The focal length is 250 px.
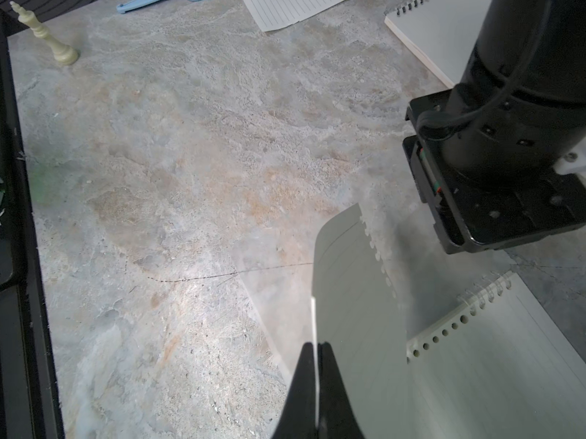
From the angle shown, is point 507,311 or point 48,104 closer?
point 507,311

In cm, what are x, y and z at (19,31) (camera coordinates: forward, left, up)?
(38.2, 39.2, 25.2)

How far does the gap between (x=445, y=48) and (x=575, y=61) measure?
289mm

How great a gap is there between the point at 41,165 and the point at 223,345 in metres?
0.292

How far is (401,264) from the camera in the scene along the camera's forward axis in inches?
8.97

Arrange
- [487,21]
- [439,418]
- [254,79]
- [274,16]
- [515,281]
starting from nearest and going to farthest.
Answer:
1. [487,21]
2. [439,418]
3. [515,281]
4. [254,79]
5. [274,16]

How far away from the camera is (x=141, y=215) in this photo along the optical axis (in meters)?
0.273

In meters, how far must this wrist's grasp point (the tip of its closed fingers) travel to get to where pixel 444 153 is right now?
0.132

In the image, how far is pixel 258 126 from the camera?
292 millimetres

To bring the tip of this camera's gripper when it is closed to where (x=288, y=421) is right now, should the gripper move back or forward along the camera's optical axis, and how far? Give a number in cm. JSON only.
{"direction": "back", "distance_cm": 3.2}

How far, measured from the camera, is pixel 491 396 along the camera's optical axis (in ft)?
0.623

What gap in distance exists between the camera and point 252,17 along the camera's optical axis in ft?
1.147

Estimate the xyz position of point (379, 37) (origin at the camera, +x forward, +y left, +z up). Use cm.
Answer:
(31.7, -11.5, 22.5)

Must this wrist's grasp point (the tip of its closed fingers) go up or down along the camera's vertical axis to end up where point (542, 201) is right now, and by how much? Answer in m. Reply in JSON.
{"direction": "up", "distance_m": 0.059}

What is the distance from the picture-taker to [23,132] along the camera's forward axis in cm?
32.2

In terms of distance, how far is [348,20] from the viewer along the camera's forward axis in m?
0.331

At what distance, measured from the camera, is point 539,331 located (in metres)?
0.198

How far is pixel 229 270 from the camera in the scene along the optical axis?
0.803ft

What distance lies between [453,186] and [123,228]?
0.301 metres

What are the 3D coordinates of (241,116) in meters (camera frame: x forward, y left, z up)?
(0.299, 0.060, 0.115)

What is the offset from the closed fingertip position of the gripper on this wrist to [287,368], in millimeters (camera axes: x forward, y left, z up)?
(118, 11, -69)

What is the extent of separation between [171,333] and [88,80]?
0.327m

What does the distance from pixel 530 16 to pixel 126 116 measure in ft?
1.228

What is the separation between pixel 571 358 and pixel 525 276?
2.62 inches

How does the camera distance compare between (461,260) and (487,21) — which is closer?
(487,21)

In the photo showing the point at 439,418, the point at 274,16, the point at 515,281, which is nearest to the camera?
the point at 439,418

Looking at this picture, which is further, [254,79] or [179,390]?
[254,79]
